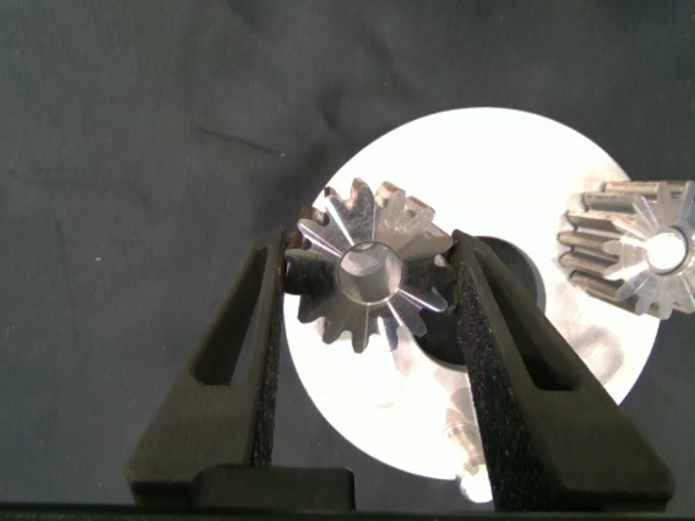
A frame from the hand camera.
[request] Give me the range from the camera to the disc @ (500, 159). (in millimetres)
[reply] 161 millimeters
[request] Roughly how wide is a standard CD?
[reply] About 12 centimetres
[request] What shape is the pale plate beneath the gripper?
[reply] The plate is round and flat, like a disc.
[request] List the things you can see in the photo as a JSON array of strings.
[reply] ["gripper fingers", "metal gear held in the gripper", "metal gear on the right", "round metal plate with a hole in its middle", "small metal post", "dark surface"]
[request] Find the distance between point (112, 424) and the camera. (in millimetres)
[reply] 175 millimeters
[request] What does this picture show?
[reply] A gripper with two dark fingers holds a shiny metal gear above a pale round plate, with another gear off to the right, all against a dark surface.
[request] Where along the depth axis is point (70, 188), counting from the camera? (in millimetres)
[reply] 160 millimeters
